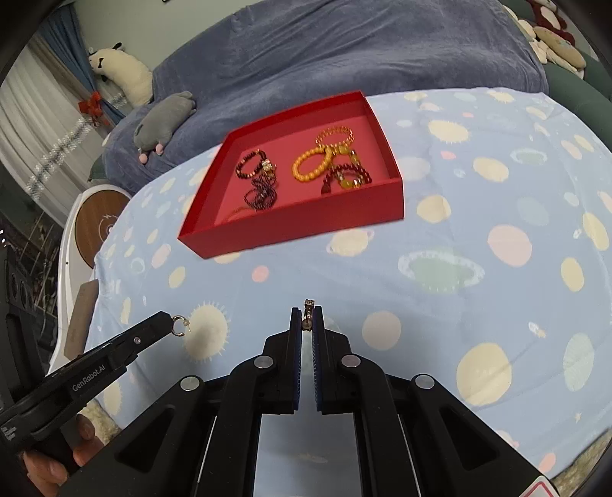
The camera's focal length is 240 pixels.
[request] From where the camera sits, does the spot at pixel (342, 119) lie nearer than the spot at pixel (172, 133)? Yes or no?
[reply] yes
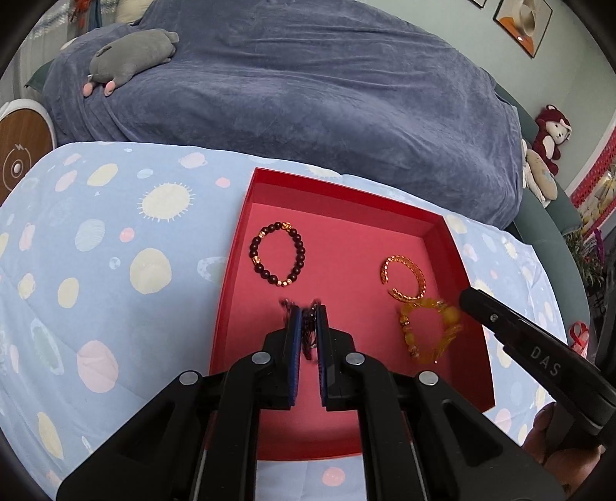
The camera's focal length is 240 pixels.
[request] From where the camera sits, does the spot at pixel (355, 193) lie nearer than the spot at pixel (351, 67)? Yes or no?
[reply] yes
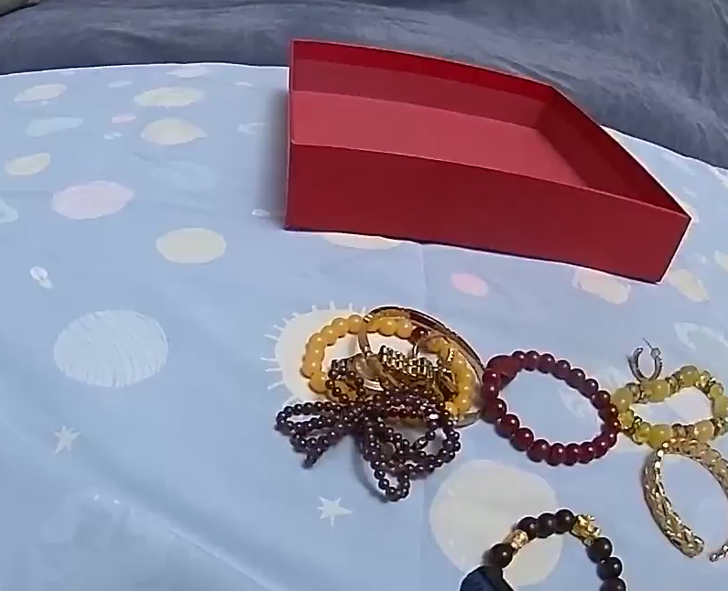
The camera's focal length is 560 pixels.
[request] From where the camera sits, does the spot at pixel (144, 45) lie nearer than the spot at pixel (468, 299)? Yes or no?
[reply] no
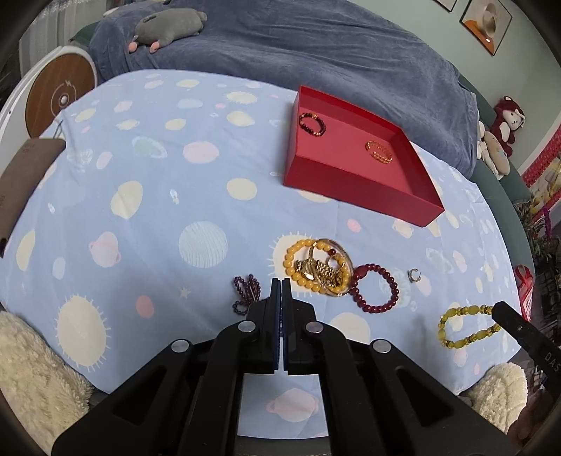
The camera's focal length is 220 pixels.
[request] From where the camera sits, does the spot at pixel (457, 286) lie nearer than the spot at pixel (258, 63)? Yes or no?
[reply] yes
